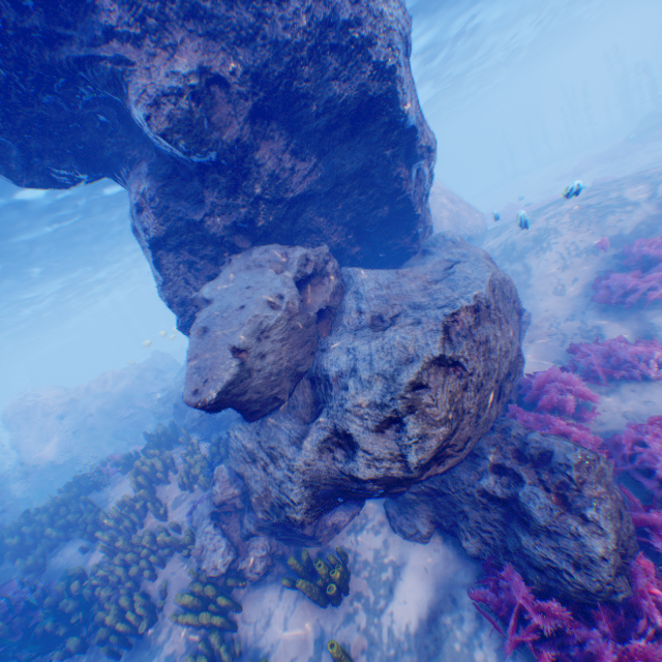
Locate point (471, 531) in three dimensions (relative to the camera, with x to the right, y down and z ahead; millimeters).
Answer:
(2011, 2872, 4750)

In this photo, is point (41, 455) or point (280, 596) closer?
point (280, 596)

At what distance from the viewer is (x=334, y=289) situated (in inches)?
263

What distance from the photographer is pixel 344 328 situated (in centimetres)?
579

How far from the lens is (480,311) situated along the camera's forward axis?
16.4 ft

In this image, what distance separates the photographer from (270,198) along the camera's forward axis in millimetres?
6328

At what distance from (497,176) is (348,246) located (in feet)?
244

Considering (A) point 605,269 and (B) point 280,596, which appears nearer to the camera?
(B) point 280,596

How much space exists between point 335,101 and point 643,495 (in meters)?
7.59

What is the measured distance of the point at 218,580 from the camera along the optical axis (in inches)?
230

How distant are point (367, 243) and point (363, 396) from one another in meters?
5.16

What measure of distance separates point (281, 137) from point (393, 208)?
2795 millimetres

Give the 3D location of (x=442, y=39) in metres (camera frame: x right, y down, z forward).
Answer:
(7.32, -19.17, 21.80)

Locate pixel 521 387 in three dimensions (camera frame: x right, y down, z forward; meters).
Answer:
(3.99, 1.18, 6.92)

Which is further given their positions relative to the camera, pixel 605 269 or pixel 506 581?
pixel 605 269

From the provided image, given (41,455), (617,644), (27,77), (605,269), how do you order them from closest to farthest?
(617,644) → (27,77) → (605,269) → (41,455)

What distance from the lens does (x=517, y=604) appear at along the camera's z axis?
3953 millimetres

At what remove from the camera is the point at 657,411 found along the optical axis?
5.87m

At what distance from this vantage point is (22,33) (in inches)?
169

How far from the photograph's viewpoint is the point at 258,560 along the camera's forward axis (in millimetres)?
5875

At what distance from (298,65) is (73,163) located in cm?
430

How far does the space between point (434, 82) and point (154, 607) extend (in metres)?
39.0

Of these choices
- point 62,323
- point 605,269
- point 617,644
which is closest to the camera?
point 617,644
